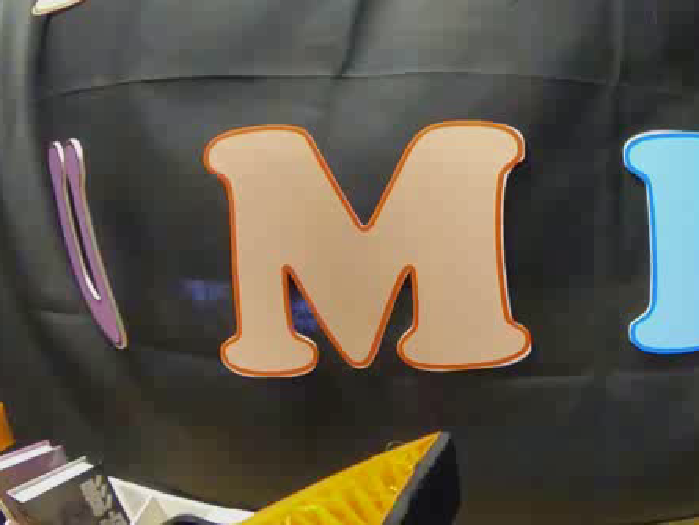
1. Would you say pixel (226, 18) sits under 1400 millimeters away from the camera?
Yes
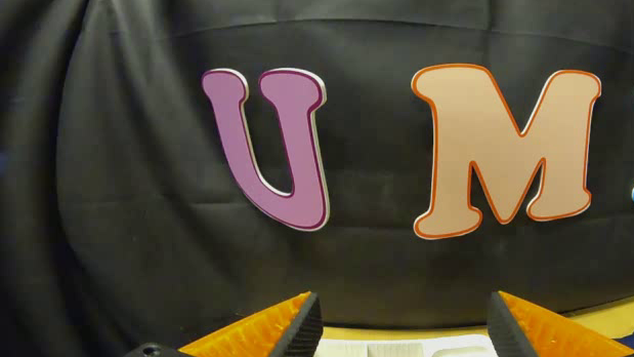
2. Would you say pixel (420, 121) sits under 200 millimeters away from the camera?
No
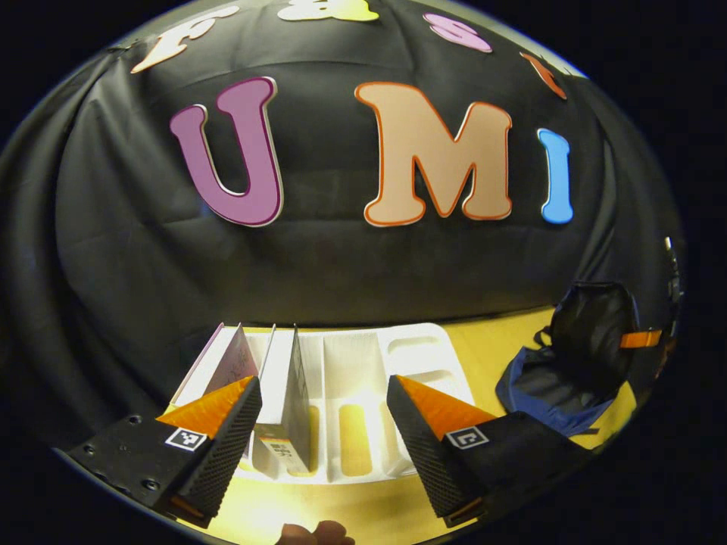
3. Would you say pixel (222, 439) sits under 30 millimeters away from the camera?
No
